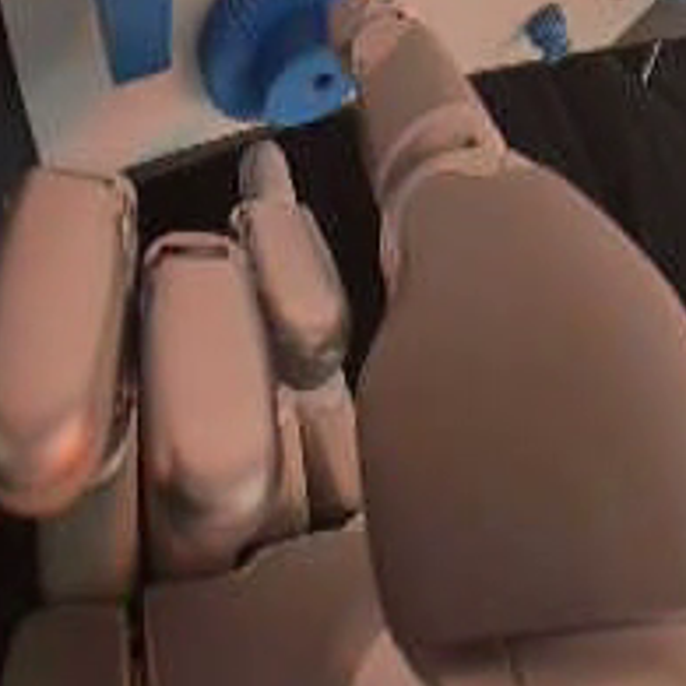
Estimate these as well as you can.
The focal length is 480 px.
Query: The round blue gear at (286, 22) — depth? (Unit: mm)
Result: about 112 mm
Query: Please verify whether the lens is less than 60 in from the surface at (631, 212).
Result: yep
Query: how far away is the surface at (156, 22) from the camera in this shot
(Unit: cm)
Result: about 7.3 cm
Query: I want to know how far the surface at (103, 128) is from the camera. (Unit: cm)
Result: about 13.2 cm
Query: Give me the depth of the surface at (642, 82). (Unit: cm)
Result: about 97.6 cm
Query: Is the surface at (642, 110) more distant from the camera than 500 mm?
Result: yep
